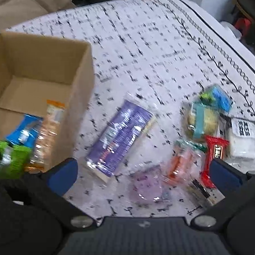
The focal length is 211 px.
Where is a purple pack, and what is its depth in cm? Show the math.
Location: (118, 133)
Edges: (104, 129), (129, 148)
Apparent size = sqrt((129 - 104)**2 + (148 - 129)**2) = 31 px
True size ~ 4.2 cm
Distance = focal length * true size / apparent size = 211 * 4.2 / 31 = 28.6 cm
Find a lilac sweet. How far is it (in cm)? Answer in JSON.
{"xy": [147, 185], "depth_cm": 24.4}
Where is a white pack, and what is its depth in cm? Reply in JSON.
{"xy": [242, 138], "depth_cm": 29.0}
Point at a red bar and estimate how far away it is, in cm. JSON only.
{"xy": [214, 149], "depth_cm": 27.5}
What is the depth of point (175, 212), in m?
0.25
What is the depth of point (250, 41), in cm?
74.9
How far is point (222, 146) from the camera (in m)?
0.28
